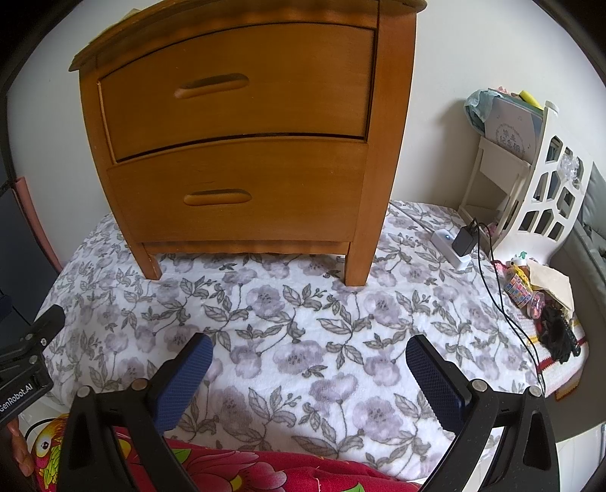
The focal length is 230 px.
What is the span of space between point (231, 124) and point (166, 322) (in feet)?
1.139

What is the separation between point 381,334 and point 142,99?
51.9cm

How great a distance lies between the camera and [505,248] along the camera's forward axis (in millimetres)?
476

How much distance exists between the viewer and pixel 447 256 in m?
0.497

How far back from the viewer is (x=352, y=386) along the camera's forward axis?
1.005 ft

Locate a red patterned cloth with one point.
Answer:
(246, 469)

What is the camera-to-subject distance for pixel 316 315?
39.0 centimetres

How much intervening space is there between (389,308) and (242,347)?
26.5 centimetres

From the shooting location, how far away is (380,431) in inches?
10.04

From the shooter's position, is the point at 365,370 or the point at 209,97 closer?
the point at 209,97

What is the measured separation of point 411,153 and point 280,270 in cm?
52.4

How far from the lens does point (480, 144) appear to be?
51.6 cm

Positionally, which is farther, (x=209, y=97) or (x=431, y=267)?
(x=431, y=267)

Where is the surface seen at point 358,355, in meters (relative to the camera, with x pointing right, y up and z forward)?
(0.081, -0.139, 0.342)

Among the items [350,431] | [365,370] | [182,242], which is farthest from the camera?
[182,242]

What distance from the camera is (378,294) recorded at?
0.425 m

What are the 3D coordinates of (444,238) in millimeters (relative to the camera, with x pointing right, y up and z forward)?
(343, 71, 509)

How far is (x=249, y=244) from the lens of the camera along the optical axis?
1.275 ft
